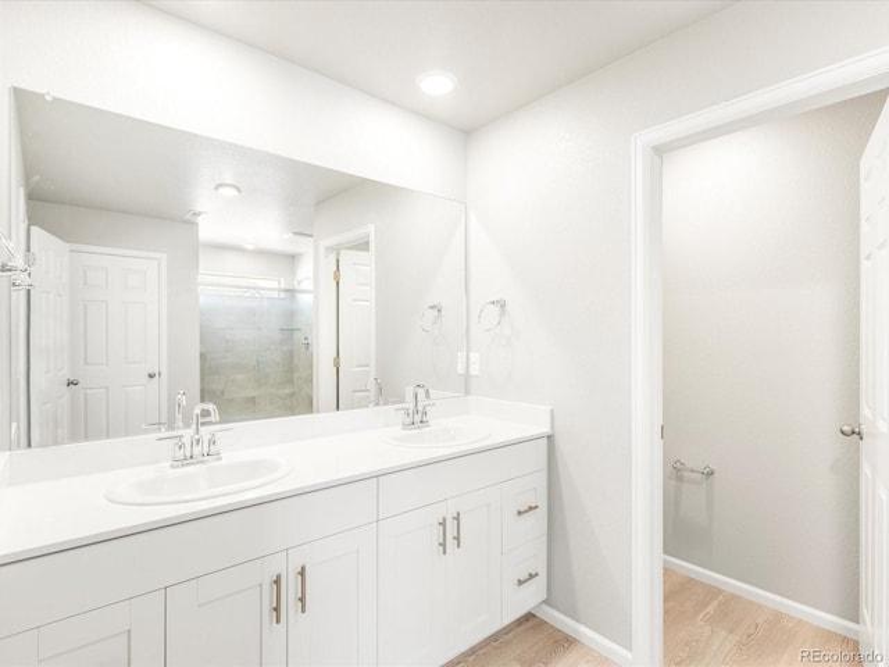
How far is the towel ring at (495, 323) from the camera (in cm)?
242.4
